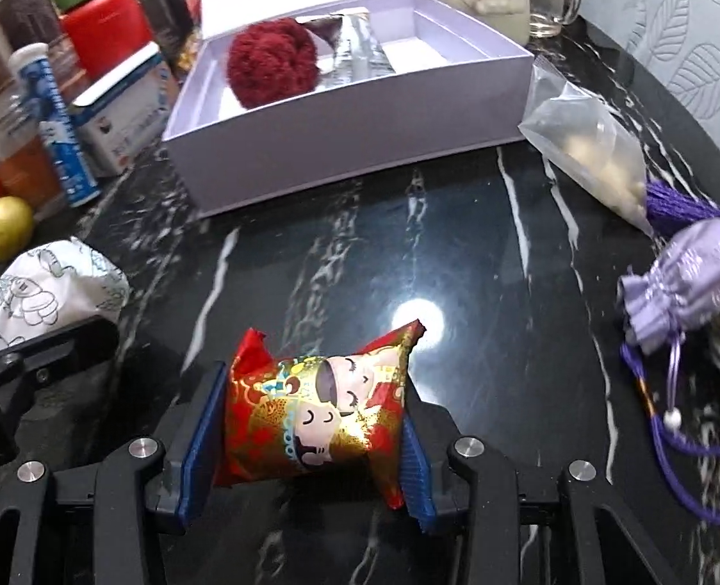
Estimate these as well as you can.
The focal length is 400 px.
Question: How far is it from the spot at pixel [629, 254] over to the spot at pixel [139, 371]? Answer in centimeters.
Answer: Somewhere around 25.0 centimeters.

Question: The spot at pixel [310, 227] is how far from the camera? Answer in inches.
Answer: 8.2 inches.

